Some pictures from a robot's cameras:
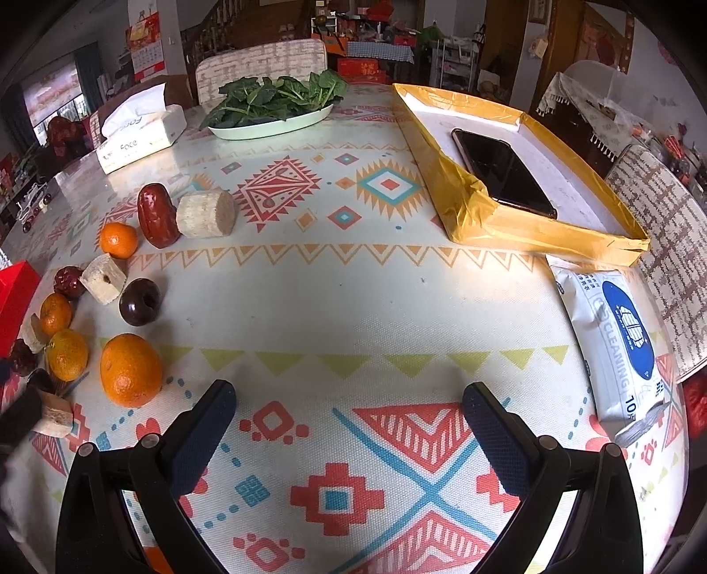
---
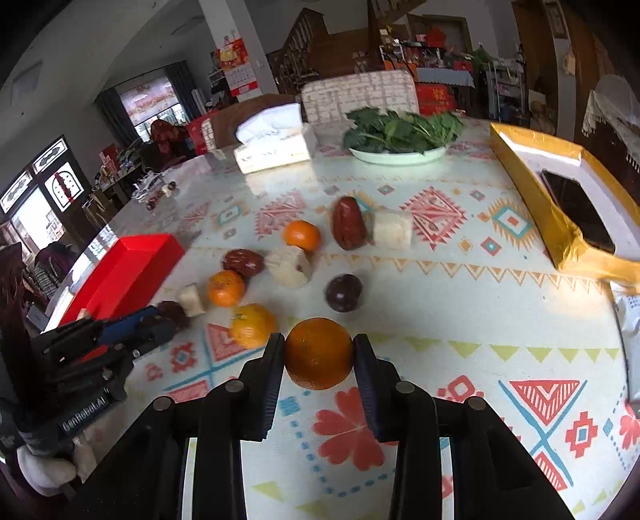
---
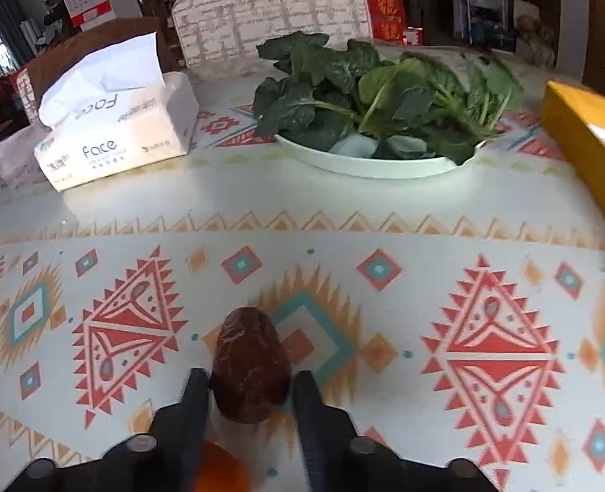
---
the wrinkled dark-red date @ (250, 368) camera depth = 0.110 metres
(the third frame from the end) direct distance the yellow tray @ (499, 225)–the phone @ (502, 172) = 0.117 metres
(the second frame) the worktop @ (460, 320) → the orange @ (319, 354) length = 0.110 metres
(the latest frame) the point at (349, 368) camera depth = 0.134 metres
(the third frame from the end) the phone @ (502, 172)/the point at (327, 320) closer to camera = The point at (327, 320)
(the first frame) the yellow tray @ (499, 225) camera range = 0.138 metres
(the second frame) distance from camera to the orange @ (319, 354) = 0.103 metres
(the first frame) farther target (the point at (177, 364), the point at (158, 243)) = The point at (158, 243)
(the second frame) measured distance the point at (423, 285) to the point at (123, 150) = 4.787 metres
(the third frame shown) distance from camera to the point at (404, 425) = 0.115 metres
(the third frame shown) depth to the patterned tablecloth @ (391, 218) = 0.189 metres
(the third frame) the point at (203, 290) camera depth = 0.169 metres
